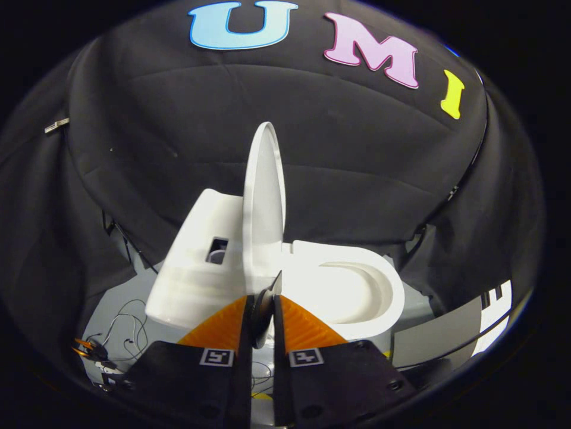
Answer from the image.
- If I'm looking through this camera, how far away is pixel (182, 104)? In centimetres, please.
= 41.9
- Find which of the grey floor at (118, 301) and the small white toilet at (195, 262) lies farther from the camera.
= grey floor
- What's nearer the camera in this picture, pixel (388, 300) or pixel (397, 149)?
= pixel (388, 300)
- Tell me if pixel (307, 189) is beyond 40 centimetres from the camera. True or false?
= True.
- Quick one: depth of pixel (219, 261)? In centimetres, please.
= 35.4
